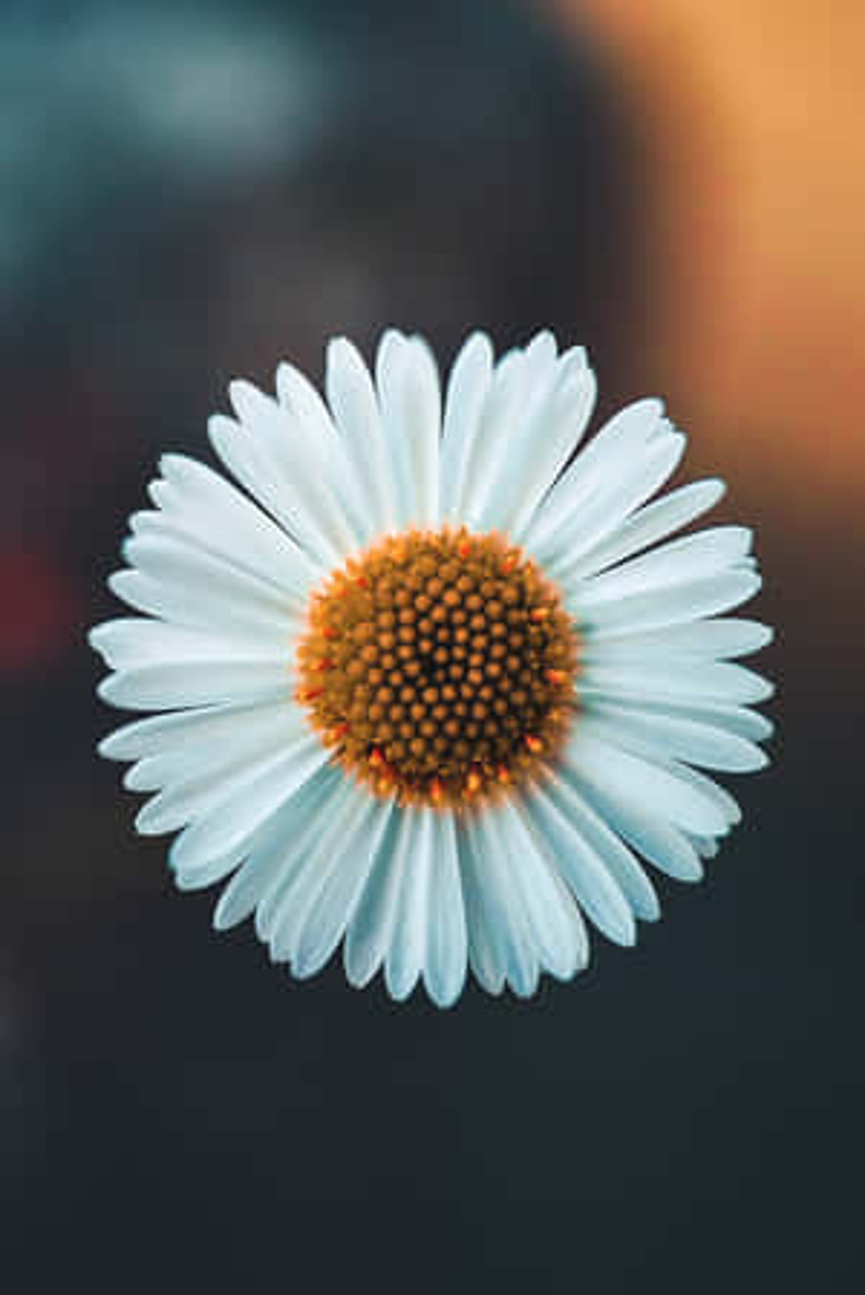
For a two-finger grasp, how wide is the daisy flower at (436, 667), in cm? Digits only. 2.3
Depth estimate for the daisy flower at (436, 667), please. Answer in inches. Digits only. 2.3
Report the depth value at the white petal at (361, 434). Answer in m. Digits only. 0.057
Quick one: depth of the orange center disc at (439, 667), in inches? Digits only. 2.3
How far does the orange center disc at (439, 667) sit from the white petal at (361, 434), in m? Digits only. 0.008
